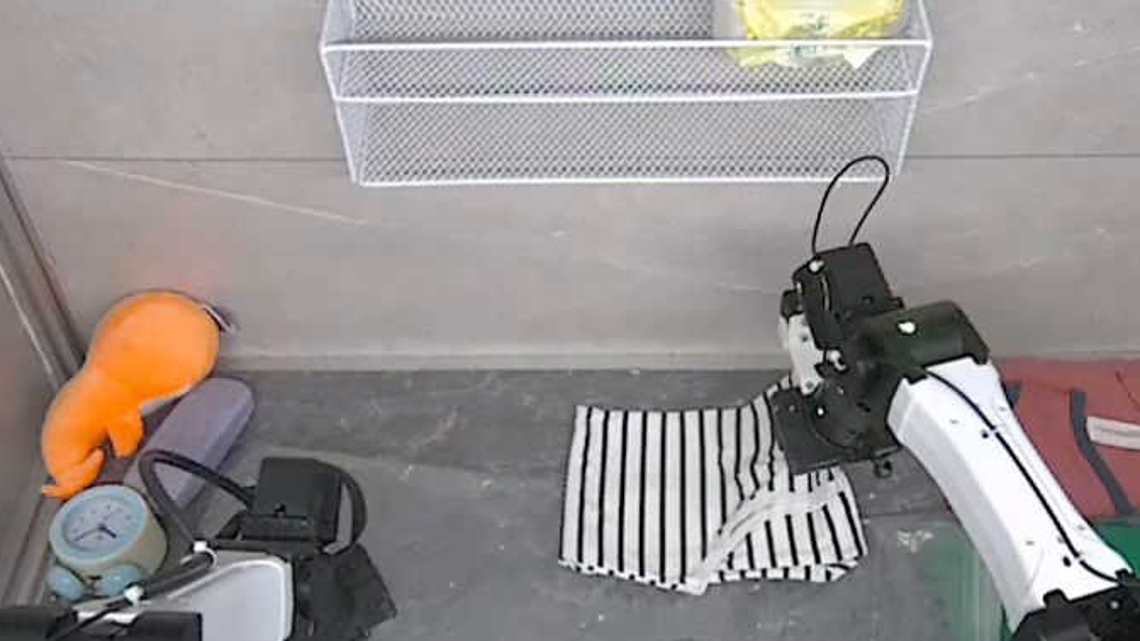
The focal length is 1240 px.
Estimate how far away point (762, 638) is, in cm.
102.6
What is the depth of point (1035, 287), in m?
1.20
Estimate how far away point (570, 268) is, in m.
1.18
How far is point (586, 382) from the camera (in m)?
1.23
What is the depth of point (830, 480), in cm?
103.0
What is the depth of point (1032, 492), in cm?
73.5
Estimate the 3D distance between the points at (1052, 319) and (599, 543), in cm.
52.9
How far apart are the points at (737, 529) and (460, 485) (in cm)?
26.0
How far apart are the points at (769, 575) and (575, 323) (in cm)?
34.9
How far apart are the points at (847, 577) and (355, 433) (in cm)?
48.5
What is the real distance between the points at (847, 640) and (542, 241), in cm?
46.0
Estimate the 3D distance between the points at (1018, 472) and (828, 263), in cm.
22.1
